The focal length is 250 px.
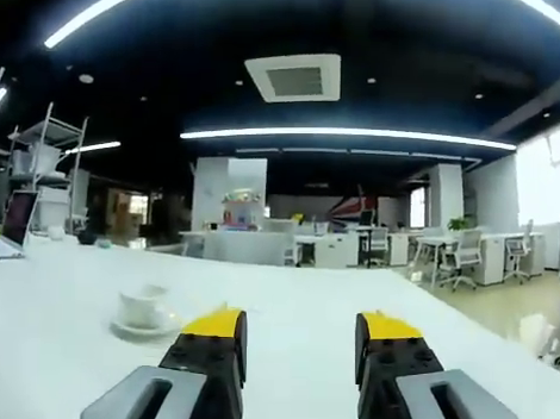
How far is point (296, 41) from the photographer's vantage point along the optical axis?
2.01 meters

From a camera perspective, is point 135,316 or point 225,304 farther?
point 225,304

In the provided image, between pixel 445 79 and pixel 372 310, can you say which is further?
pixel 445 79

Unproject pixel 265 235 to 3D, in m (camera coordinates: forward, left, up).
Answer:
(1.321, 0.079, -0.135)

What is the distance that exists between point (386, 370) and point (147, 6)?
2.58 m

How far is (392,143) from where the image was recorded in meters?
4.39

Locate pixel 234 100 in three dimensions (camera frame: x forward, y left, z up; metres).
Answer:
(3.217, 0.656, 1.495)

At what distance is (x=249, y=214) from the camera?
431.5cm

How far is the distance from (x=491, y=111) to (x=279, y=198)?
4327 mm

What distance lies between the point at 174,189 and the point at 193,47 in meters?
3.65

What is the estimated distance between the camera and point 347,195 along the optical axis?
16.972 ft

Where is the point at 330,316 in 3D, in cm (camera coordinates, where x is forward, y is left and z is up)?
(51.5, -10.8, -23.7)

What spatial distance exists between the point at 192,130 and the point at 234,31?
2.63 m

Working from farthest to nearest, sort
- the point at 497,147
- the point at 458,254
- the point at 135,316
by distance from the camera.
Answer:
the point at 497,147
the point at 458,254
the point at 135,316

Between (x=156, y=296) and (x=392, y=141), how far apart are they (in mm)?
4783

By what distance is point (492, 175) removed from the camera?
418.6 cm

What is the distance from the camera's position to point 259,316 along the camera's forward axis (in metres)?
0.51

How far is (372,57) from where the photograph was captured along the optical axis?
2110 millimetres

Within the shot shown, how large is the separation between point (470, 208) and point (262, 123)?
525.3 centimetres

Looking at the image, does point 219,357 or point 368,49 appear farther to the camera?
point 368,49

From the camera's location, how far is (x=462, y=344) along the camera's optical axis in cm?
29.2

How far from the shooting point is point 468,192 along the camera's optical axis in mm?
4979

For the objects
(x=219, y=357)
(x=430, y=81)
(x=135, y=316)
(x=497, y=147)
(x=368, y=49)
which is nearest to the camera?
(x=219, y=357)
